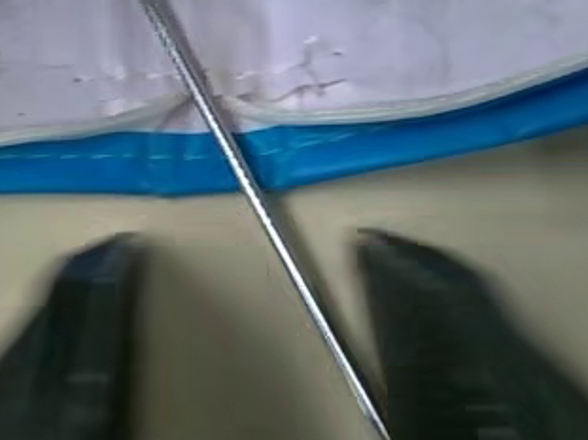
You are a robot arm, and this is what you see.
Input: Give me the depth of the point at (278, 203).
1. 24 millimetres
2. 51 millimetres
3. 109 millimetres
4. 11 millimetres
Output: 3.
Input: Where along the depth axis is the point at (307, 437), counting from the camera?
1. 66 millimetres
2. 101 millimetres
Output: 2.
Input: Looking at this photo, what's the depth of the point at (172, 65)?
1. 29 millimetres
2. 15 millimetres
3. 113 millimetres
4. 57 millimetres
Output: 3.
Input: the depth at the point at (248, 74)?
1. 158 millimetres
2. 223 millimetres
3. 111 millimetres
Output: 3.
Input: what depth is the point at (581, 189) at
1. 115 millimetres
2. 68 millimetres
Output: 1.
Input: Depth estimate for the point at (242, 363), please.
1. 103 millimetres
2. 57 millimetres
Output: 1.
